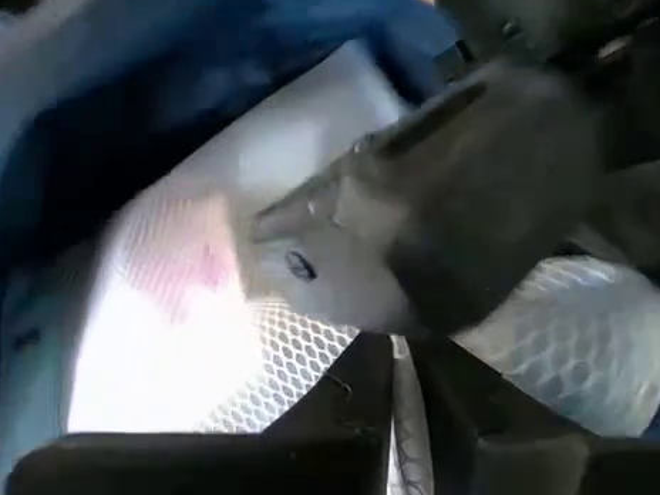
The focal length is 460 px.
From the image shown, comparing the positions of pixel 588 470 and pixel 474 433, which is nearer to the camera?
pixel 588 470

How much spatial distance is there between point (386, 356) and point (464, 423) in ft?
0.073

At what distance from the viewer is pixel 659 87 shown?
80 mm

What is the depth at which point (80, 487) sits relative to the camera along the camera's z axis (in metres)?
0.035

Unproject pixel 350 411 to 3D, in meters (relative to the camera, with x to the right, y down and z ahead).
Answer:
(0.003, 0.022, 0.061)

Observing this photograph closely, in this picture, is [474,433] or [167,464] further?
[474,433]

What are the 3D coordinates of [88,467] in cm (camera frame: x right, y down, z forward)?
(-1.8, 1.6, 3.4)

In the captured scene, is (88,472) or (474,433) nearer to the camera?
(88,472)

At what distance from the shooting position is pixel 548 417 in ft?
0.194

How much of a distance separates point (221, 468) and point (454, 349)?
0.190 ft

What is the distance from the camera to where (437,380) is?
0.237 ft

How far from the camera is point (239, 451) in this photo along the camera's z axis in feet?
0.110

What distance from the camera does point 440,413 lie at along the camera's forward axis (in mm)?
71

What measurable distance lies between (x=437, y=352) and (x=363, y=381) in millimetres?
19

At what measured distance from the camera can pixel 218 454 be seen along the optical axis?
0.111ft

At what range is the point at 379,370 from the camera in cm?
7.4
